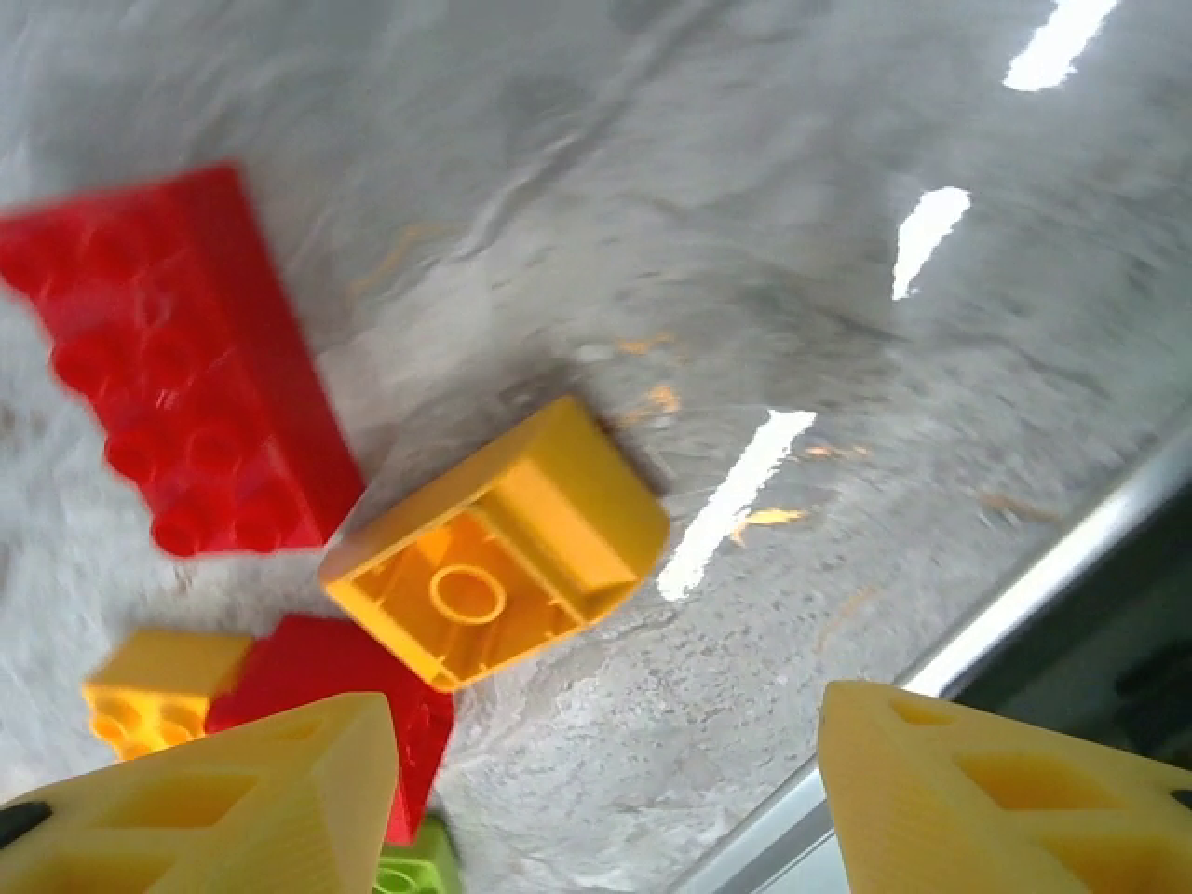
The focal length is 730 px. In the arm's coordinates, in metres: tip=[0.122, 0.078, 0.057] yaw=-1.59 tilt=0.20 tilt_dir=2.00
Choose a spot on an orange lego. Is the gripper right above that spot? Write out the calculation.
Orange lego: pixel (514, 550)
Where the gripper would land: (640, 555)
Gap right in the image ~ -0.019 m
Gap up in the image ~ 0.005 m
Image right, in the arm's axes = (cos(yaw), sin(yaw)) = (cos(-1.59), sin(-1.59)) = (-0.019, -1.000)
Image up, in the arm's axes = (-sin(yaw), cos(yaw)) = (1.000, -0.019)
Move = gap right * image right + gap up * image up = -0.019 * (-0.019, -1.000) + 0.005 * (1.000, -0.019) = (0.005, 0.019) m
New position = tip + move = (0.122, 0.078) + (0.005, 0.019) = (0.127, 0.097) m
Length of the move = sqrt(0.005**2 + 0.019**2) = 0.01965 m
Lined up (within 0.02 m)? 0.01965 < 0.02, so yes
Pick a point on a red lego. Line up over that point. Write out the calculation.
Red lego: pixel (151, 284)
Where the gripper would land: (640, 555)
Gap right in the image ~ -0.072 m
Gap up in the image ~ 0.047 m
Image right, in the arm's axes = (cos(yaw), sin(yaw)) = (cos(-1.59), sin(-1.59)) = (-0.019, -1.000)
Image up, in the arm's axes = (-sin(yaw), cos(yaw)) = (1.000, -0.019)
Move = gap right * image right + gap up * image up = -0.072 * (-0.019, -1.000) + 0.047 * (1.000, -0.019) = (0.048, 0.071) m
New position = tip + move = (0.122, 0.078) + (0.048, 0.071) = (0.170, 0.149) m
Length of the move = sqrt(0.048**2 + 0.071**2) = 0.086 m
Already lined up (within 0.02 m)? 0.086 >= 0.02, so no
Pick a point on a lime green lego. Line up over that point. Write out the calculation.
Lime green lego: pixel (419, 866)
Where the gripper would land: (640, 555)
Gap right in the image ~ -0.058 m
Gap up in the image ~ -0.114 m
Image right, in the arm's axes = (cos(yaw), sin(yaw)) = (cos(-1.59), sin(-1.59)) = (-0.019, -1.000)
Image up, in the arm's axes = (-sin(yaw), cos(yaw)) = (1.000, -0.019)
Move = gap right * image right + gap up * image up = -0.058 * (-0.019, -1.000) + (-0.114) * (1.000, -0.019) = (-0.113, 0.060) m
New position = tip + move = (0.122, 0.078) + (-0.113, 0.060) = (0.009, 0.138) m
Length of the move = sqrt((-0.113)**2 + 0.060**2) = 0.128 m
Already lined up (within 0.02 m)? 0.128 >= 0.02, so no
